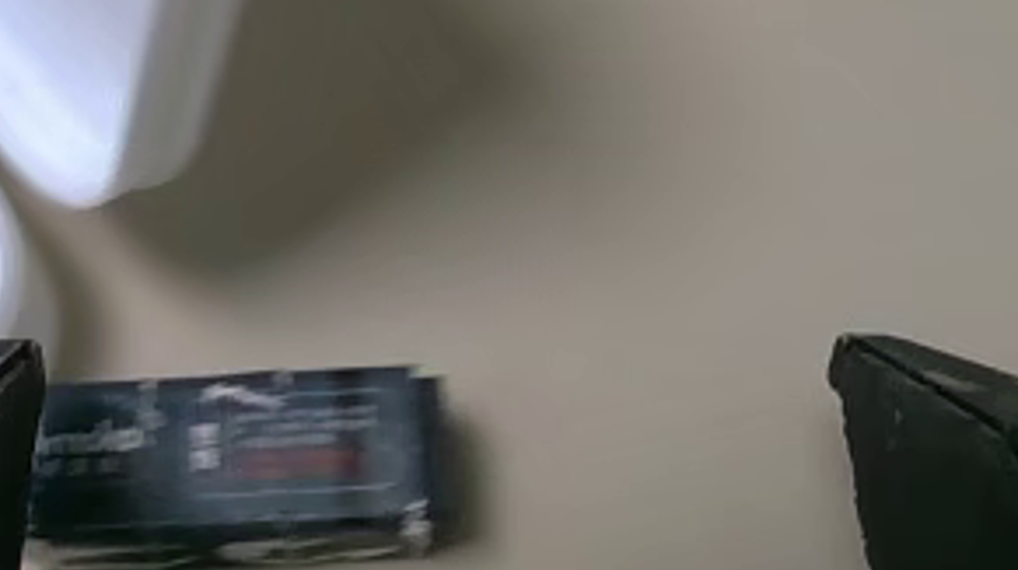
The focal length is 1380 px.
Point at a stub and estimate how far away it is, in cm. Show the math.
Pixel: (239, 463)
Opposite edges: (230, 376), (238, 565)
Size in pixels = sqrt((238 - 230)^2 + (565 - 376)^2) = 189 px
Actual size ≈ 1.8 cm
Depth = focal length * actual size / size in pixels = 1380 * 1.8 / 189 = 13.1 cm
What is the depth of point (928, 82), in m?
0.157
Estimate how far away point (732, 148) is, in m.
0.155
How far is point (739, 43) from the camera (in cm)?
16.0
